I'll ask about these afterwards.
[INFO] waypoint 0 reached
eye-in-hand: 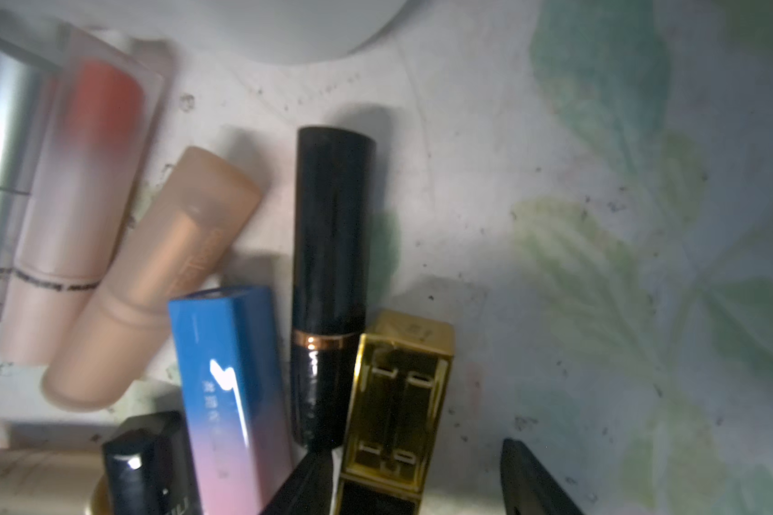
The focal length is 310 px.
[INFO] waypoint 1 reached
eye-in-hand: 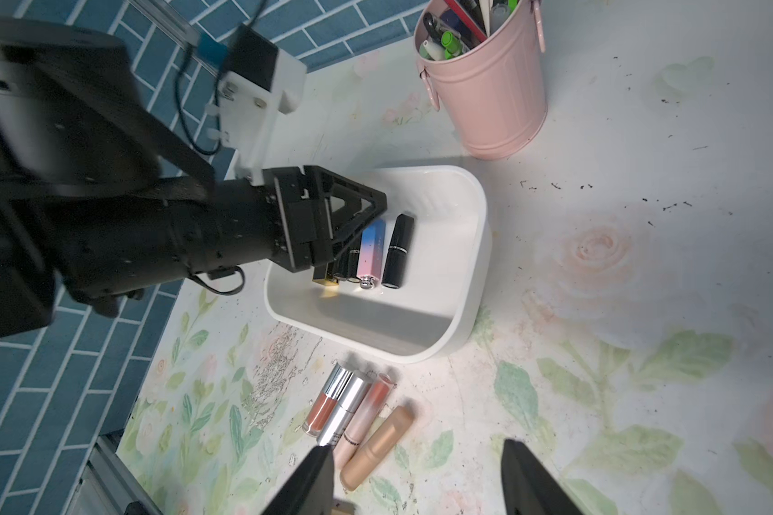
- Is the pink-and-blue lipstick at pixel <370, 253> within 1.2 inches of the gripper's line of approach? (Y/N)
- N
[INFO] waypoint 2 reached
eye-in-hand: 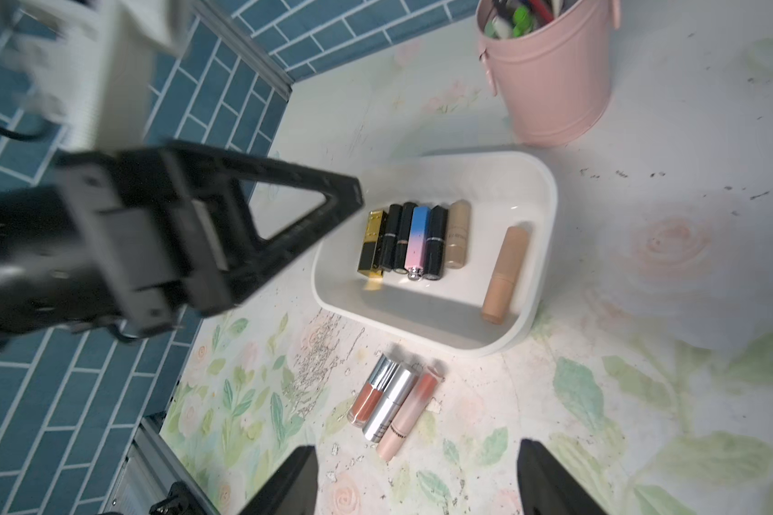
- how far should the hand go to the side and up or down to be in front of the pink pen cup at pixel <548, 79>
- right 4.4 inches / up 4.4 inches
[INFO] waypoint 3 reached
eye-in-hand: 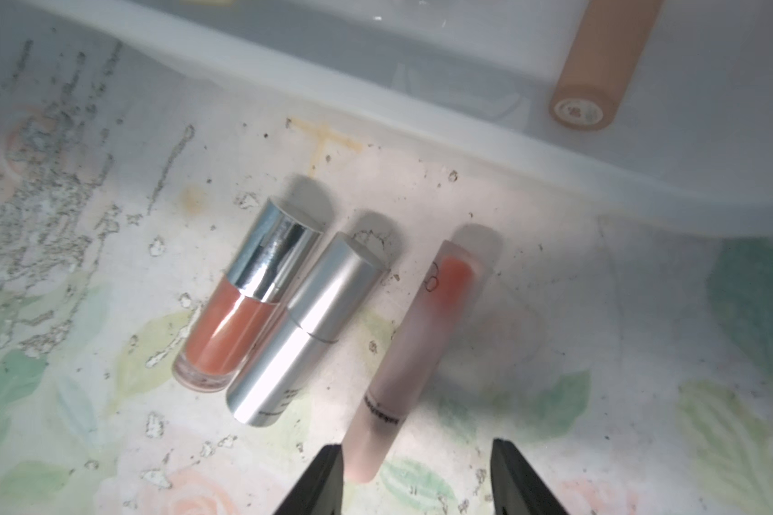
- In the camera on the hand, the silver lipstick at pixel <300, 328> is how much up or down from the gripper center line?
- up 0.9 inches
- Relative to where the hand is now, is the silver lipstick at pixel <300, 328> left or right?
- left
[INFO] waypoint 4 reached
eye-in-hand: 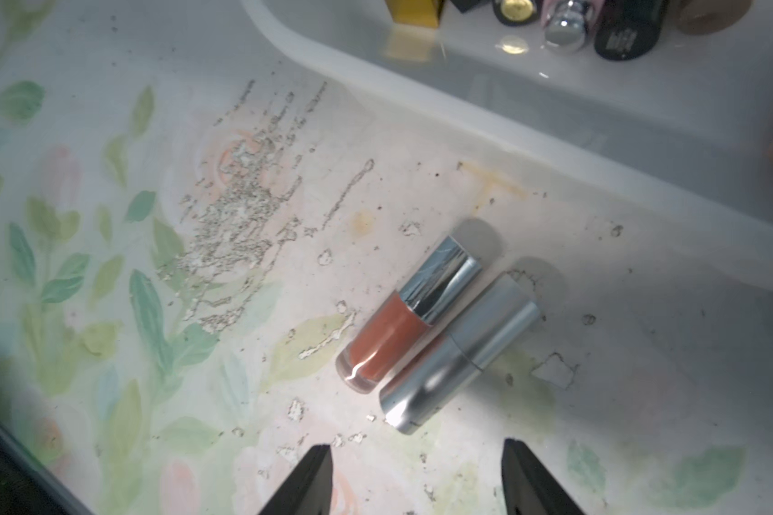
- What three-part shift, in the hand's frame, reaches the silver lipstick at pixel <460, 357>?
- right 0.8 inches / up 0.3 inches / forward 1.3 inches
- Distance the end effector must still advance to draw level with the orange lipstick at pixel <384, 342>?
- 1.6 inches
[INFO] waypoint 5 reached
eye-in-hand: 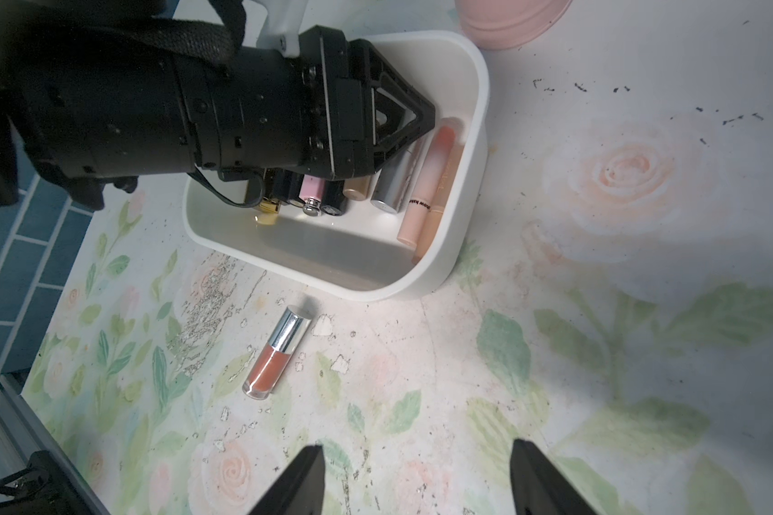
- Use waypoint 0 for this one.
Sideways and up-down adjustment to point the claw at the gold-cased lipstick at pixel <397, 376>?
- left 0.1 inches / up 1.3 inches
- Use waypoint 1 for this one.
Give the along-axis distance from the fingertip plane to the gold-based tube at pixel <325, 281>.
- 10.9 inches
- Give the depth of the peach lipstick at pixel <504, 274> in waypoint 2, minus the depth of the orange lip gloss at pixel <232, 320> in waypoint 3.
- 6.6 inches
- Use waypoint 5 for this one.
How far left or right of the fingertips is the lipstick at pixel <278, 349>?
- left 4.3 inches
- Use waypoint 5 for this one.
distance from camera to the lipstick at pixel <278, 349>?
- 9.9 inches
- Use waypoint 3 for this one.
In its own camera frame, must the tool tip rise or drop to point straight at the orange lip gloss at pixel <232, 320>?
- up
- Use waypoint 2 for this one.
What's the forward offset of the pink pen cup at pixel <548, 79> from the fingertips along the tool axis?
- 9.0 inches
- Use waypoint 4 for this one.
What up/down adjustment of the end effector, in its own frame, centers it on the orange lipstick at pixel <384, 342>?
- up 0.3 inches
